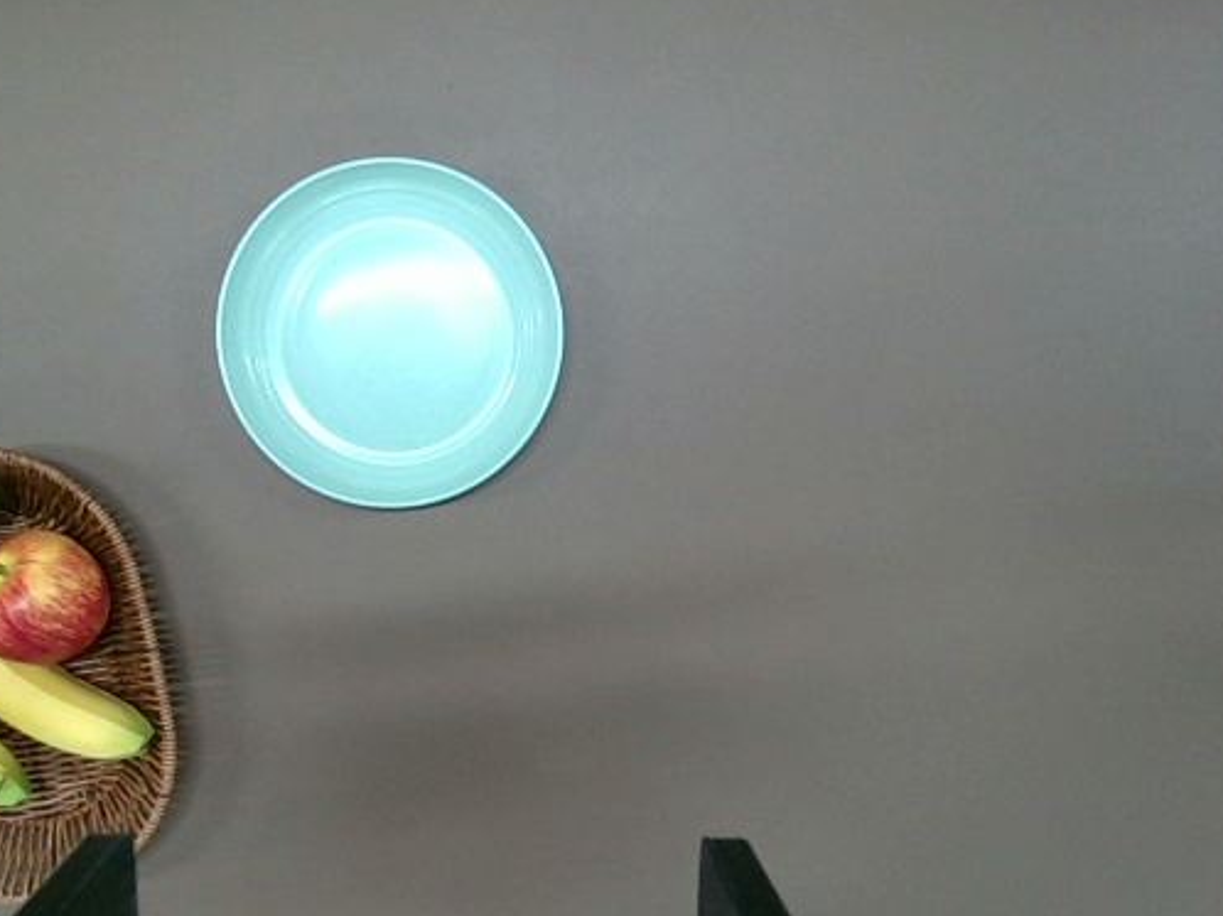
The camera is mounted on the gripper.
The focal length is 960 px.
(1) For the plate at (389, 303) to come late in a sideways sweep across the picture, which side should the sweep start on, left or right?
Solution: right
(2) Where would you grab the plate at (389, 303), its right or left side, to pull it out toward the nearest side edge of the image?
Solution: left
